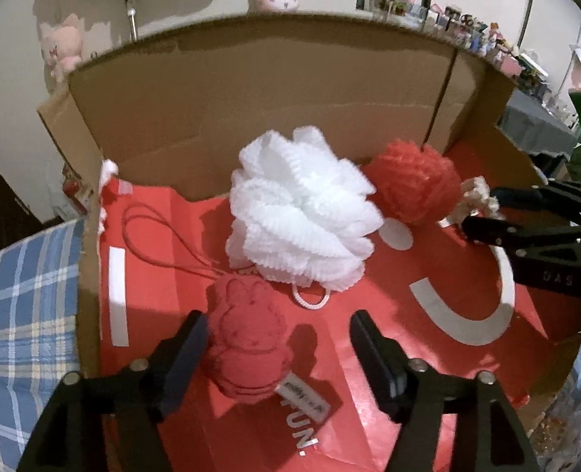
The depth of the white label at (x=304, y=398) is 121 millimetres.
From the viewpoint of this photo, the brown cardboard box at (x=260, y=96) is 147 millimetres away.
The red paper bag at (x=465, y=293) sits 168 millimetres from the camera.
The scene depth at the point at (x=277, y=69) is 134 millimetres.
Relative to the camera, the point at (x=259, y=130) sits at a depth of 168 millimetres.
From the lens, the point at (x=82, y=104) is about 97 millimetres away.
The additional distance from the camera to the point at (x=191, y=148), beyond the point at (x=230, y=81), is 29 millimetres.
